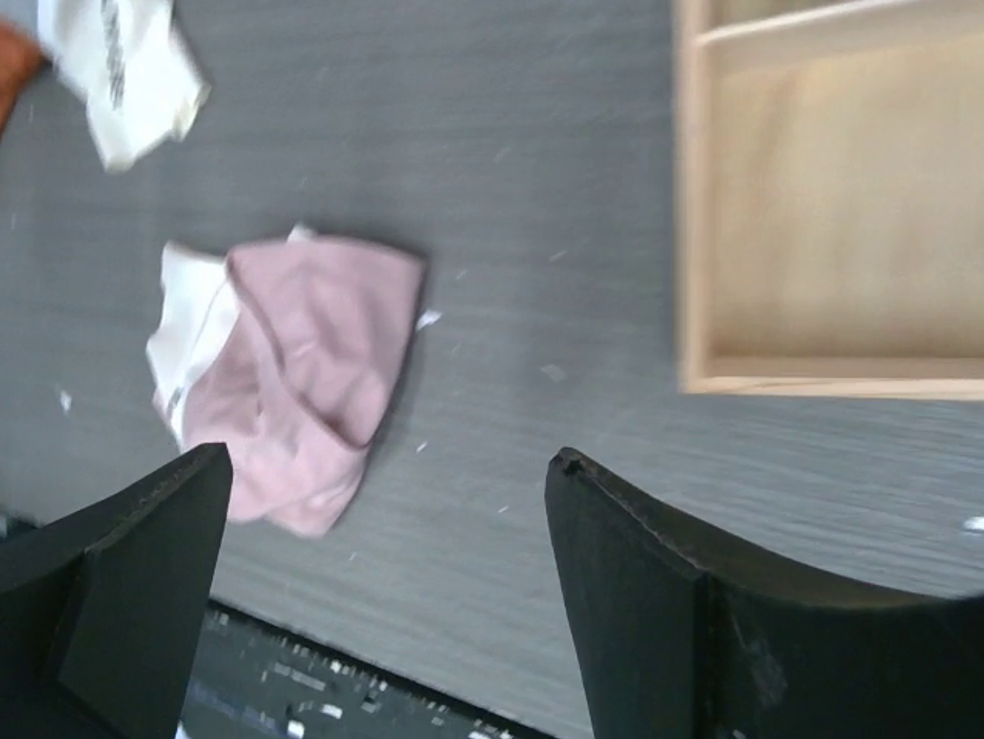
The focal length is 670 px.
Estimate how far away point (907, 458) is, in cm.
23.9
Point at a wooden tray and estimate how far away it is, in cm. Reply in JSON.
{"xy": [869, 108], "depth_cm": 22.5}
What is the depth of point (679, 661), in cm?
8.1
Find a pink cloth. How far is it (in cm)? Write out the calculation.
Position in the image: (287, 400)
Edges: (252, 518), (337, 238)
Size in the image = sqrt((337 - 252)^2 + (518 - 238)^2) = 293 px
Real size: about 14.7 cm
Distance = focal length * real size / size in the image = 670 * 14.7 / 293 = 33.6 cm
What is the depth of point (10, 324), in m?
0.469
